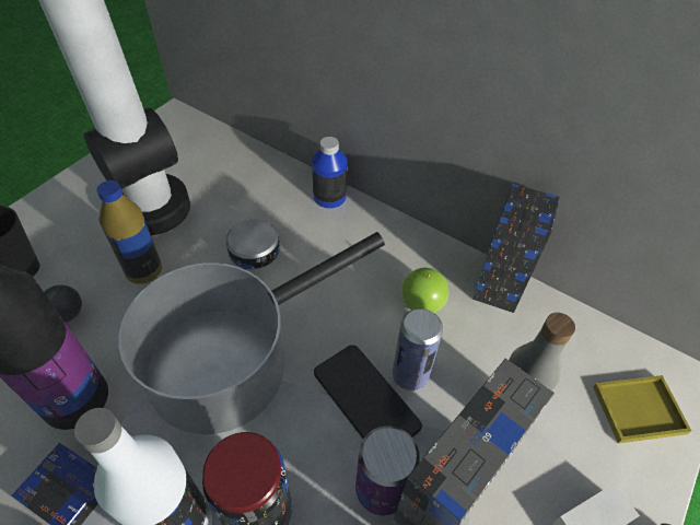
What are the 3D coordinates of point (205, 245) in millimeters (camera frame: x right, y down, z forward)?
(-243, -28, 932)

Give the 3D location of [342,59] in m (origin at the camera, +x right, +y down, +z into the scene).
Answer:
(-0.011, -0.307, 0.841)

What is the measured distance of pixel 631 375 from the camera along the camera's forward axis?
2.625ft

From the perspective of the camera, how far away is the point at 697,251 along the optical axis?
2.314ft

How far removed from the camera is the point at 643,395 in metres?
0.78

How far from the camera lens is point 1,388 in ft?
2.51

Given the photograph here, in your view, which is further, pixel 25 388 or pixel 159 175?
pixel 159 175

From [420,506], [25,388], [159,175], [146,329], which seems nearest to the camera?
[420,506]

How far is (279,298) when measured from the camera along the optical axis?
0.73 m

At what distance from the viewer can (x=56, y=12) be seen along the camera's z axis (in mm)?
685

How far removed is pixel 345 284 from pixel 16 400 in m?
0.49

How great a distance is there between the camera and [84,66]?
2.410 feet

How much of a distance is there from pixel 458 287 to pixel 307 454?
1.163 ft

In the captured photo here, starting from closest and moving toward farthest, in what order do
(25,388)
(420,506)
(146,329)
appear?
(420,506), (25,388), (146,329)

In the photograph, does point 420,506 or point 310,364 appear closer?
point 420,506

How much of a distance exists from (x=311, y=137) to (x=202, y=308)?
1.224 ft

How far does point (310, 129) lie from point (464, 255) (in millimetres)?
351

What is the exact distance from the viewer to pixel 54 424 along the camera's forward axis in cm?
72.1

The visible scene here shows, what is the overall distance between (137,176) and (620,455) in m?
0.79

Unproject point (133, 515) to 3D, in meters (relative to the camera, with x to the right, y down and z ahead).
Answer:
(-0.191, 0.224, 0.493)

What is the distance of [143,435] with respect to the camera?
52.2cm

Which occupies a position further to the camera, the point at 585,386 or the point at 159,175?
the point at 159,175

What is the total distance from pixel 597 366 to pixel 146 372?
64.4 cm
